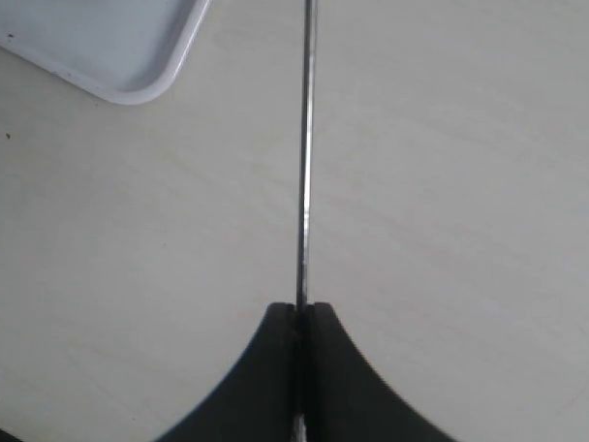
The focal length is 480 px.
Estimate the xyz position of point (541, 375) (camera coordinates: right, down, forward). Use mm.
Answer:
(123, 77, 242)

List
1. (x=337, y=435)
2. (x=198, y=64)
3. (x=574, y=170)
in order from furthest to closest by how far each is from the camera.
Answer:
(x=198, y=64), (x=574, y=170), (x=337, y=435)

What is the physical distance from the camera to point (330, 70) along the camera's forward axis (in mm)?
246

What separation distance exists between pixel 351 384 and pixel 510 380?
0.651 feet

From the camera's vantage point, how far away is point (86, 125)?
0.270 metres

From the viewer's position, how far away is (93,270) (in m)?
0.277

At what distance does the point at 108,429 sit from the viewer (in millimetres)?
284

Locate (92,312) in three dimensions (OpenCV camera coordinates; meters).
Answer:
(-0.116, 0.053, 0.279)

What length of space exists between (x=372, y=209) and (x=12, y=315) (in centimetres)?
22.0

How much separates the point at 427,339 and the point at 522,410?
0.188ft

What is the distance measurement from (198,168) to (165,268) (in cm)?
6.0

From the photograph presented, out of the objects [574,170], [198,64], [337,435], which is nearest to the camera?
[337,435]

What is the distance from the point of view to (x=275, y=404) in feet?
0.244

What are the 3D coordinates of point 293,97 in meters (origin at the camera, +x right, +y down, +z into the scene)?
(-0.001, -0.065, 0.250)

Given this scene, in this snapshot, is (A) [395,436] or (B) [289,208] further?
(B) [289,208]

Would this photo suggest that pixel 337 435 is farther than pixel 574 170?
No

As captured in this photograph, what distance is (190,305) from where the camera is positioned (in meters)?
0.269

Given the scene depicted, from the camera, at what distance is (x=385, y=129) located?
244 millimetres

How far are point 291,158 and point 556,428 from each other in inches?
7.52

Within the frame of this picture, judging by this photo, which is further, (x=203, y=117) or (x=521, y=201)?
(x=203, y=117)

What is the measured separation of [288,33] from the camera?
0.247m

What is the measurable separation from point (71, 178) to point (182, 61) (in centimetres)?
9.3

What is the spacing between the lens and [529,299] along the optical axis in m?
0.240
